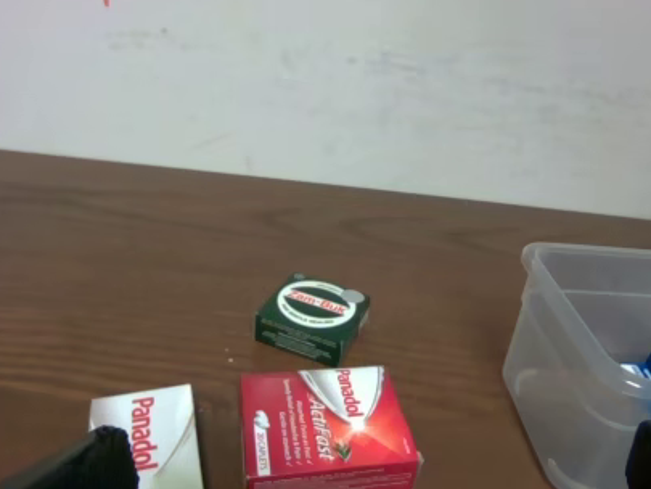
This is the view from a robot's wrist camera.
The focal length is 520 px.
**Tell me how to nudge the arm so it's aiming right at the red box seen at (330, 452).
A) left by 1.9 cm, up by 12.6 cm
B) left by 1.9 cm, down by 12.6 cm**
B) left by 1.9 cm, down by 12.6 cm

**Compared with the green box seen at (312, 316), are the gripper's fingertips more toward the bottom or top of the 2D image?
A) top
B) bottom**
B) bottom

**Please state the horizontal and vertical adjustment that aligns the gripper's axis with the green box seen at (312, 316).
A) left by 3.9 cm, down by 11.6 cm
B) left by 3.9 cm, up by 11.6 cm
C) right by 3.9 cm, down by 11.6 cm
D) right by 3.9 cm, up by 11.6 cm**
A) left by 3.9 cm, down by 11.6 cm

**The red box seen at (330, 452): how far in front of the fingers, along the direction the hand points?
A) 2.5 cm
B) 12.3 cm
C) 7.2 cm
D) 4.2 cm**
B) 12.3 cm

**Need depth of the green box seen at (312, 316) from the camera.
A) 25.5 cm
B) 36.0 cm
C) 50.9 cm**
B) 36.0 cm

